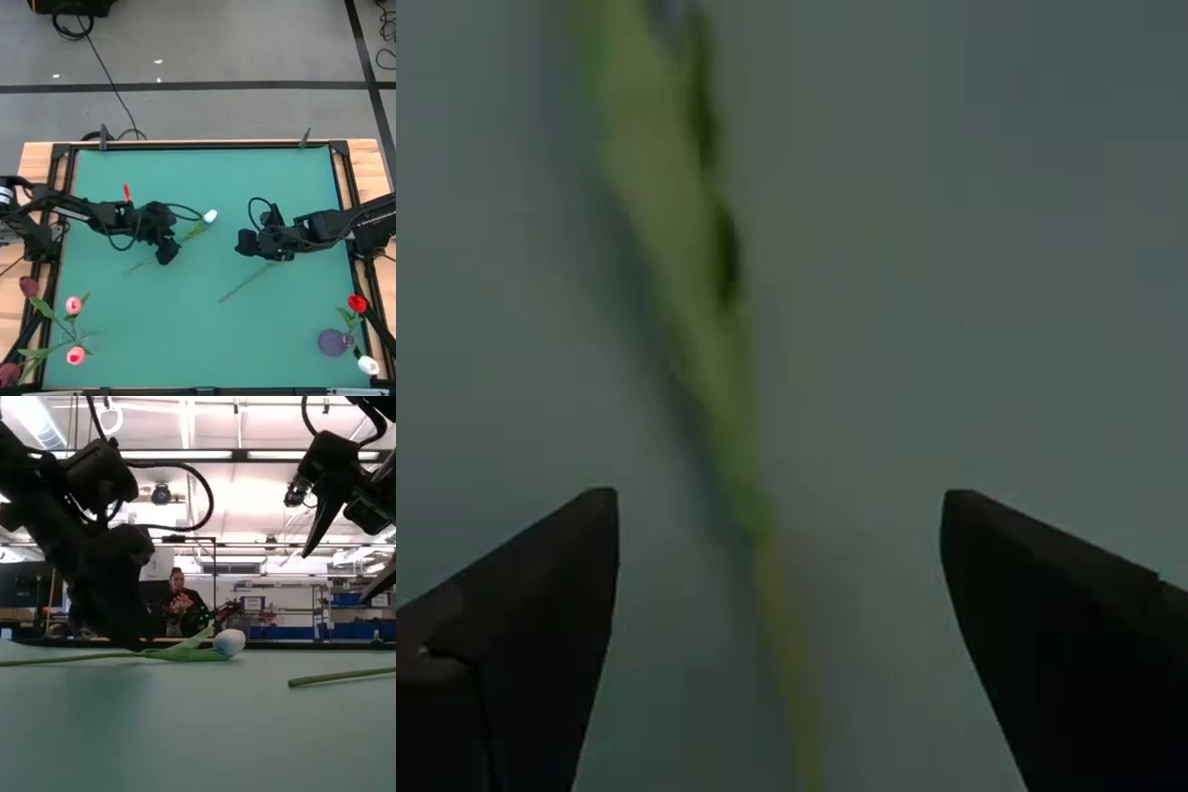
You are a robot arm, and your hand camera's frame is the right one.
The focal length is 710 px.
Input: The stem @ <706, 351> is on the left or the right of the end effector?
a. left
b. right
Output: a
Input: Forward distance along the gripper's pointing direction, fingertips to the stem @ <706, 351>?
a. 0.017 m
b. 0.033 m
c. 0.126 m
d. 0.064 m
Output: b
